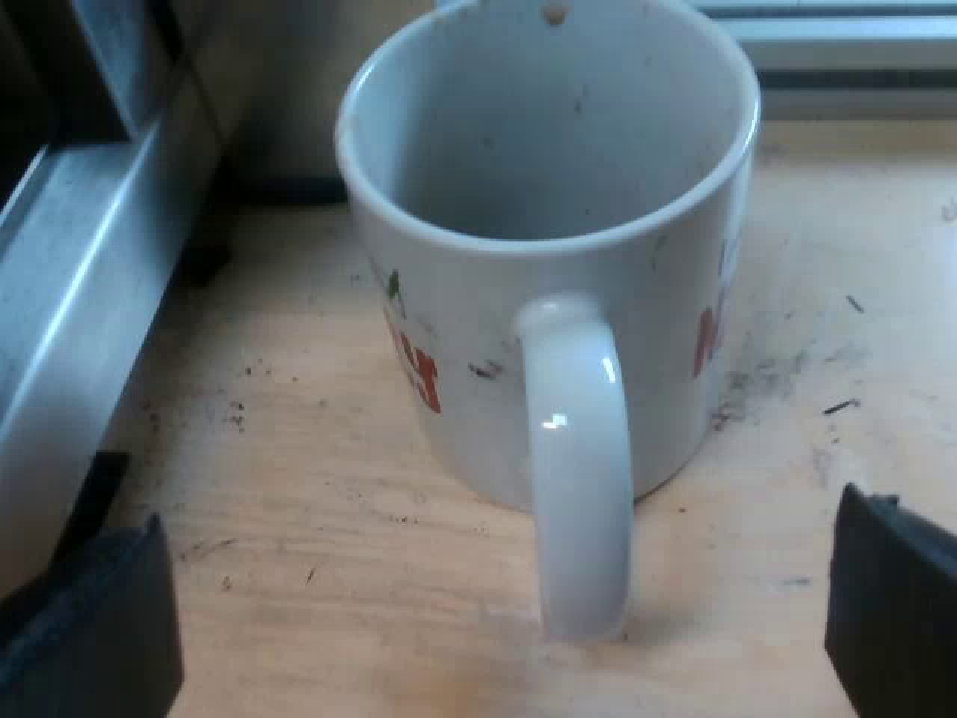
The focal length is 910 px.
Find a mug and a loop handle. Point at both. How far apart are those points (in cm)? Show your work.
Mug: at (479, 314), depth ~ 17.6 cm
Loop handle: at (576, 479), depth ~ 15.6 cm
Offset in the image plane ~ 3.4 cm
Depth offset = 17.6 - 15.6 = 2.0 cm
Distance = sqrt(offset in the image plane**2 + depth offset**2) = sqrt(3.4**2 + 2.0**2) = 3.9 cm
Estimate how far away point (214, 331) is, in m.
0.29
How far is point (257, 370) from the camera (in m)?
0.28
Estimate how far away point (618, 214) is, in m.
0.25
